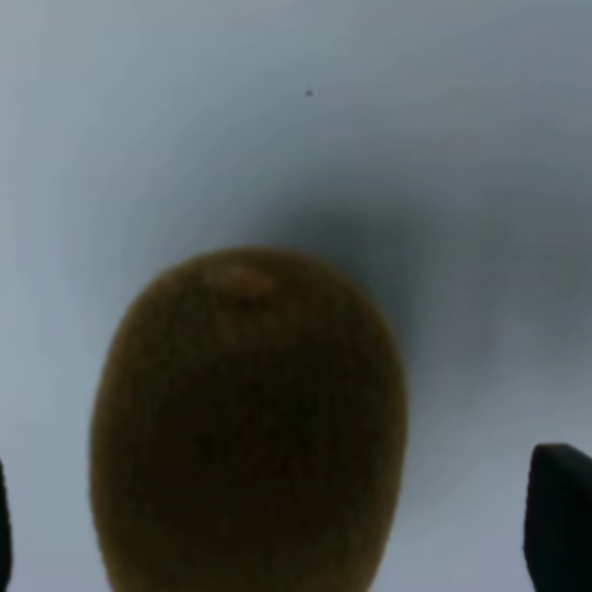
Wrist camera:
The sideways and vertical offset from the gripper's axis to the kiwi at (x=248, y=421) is 0.3 centimeters left and 1.2 centimeters up.
